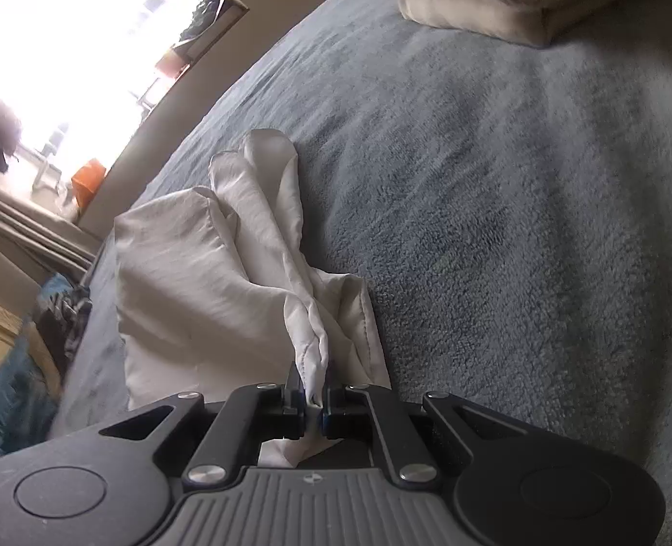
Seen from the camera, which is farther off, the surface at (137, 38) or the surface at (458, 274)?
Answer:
the surface at (137, 38)
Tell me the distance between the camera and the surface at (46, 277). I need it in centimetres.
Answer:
138.7 cm
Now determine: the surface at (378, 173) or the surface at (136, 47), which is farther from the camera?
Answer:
the surface at (136, 47)
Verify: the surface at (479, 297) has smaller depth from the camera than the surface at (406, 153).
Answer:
yes
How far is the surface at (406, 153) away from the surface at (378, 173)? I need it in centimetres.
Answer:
2.0 cm
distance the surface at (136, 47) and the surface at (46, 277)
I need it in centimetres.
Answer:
144.1 cm
